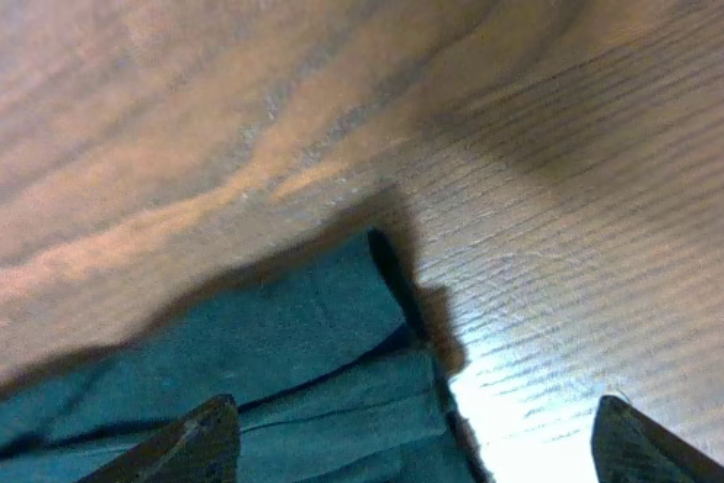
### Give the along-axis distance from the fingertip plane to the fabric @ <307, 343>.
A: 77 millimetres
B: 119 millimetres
A

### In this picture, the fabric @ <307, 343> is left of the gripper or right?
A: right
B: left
B

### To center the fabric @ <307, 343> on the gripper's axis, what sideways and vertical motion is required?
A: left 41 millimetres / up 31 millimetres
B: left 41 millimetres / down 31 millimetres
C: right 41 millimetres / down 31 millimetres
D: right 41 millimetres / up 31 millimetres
B

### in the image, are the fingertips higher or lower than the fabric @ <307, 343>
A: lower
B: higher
A

